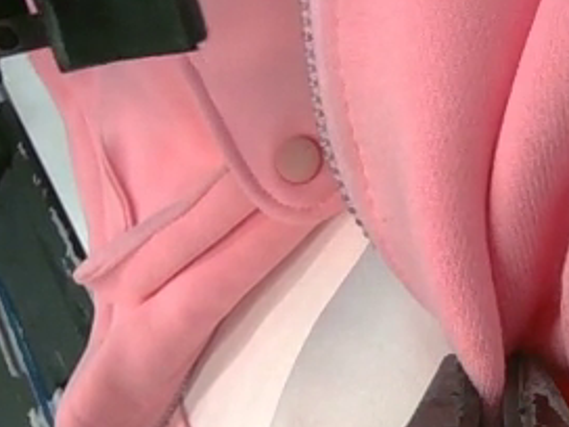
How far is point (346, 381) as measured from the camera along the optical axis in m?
0.216

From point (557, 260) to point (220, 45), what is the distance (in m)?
0.229

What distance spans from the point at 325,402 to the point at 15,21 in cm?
12.5

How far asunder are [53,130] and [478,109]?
449 millimetres

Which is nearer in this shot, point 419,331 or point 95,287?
point 419,331

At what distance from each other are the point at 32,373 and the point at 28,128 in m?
0.153

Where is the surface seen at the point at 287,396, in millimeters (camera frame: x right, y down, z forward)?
(2, 46, 230)

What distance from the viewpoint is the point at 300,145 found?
0.306 meters

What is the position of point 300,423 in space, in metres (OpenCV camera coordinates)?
(0.004, 0.051, 0.223)

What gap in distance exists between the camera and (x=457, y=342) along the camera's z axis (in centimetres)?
12.6

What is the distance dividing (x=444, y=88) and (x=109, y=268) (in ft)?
0.869

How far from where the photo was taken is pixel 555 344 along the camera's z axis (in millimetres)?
124

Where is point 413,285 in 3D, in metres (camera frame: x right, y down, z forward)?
(0.020, 0.011, 0.137)

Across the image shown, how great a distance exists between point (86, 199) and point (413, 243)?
1.172 feet

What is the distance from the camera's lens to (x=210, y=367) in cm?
37.7

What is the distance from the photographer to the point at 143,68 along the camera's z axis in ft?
1.365

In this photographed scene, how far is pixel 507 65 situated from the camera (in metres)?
0.125

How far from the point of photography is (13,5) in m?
0.257

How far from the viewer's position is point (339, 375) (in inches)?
8.59
